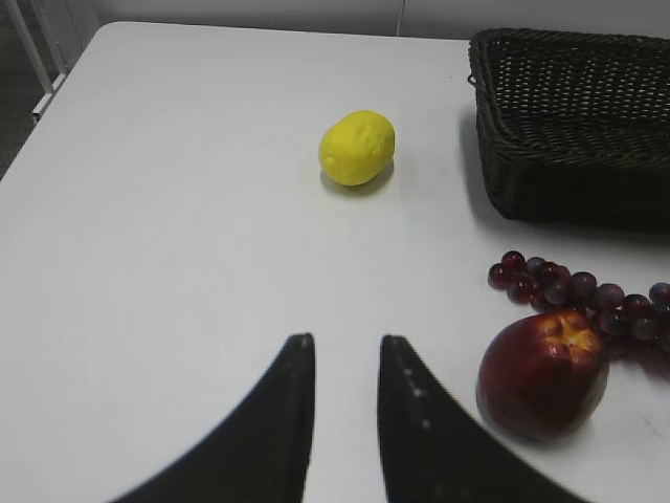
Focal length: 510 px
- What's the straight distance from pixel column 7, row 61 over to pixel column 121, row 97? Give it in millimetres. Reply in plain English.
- Somewhere around 1689 millimeters.
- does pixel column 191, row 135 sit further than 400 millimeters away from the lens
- yes
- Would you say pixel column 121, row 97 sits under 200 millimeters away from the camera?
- no
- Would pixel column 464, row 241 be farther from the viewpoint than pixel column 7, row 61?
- no
